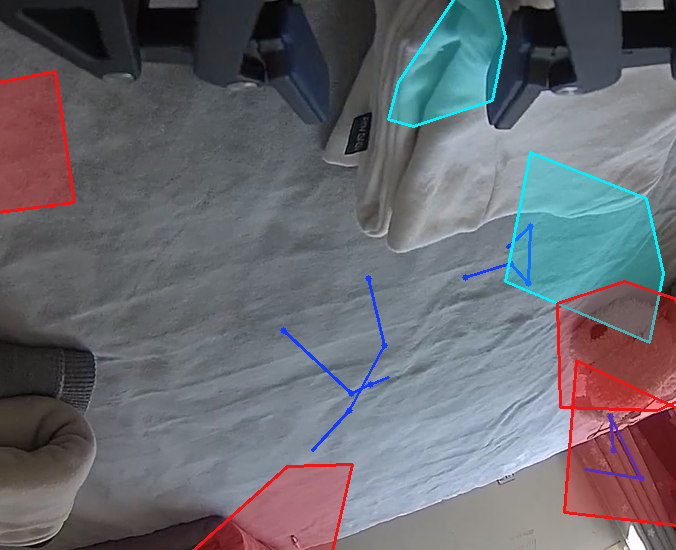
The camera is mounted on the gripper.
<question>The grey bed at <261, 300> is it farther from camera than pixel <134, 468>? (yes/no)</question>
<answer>No</answer>
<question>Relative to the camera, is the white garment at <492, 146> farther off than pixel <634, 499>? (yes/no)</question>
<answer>No</answer>
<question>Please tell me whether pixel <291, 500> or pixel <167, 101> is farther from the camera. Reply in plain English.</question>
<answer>It would be pixel <291, 500>.</answer>
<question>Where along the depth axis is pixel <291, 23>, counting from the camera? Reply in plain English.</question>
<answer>The depth is 9.2cm.</answer>
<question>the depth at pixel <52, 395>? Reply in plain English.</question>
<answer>Its depth is about 31.2cm.</answer>
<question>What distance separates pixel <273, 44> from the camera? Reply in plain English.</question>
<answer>Approximately 9.1cm.</answer>
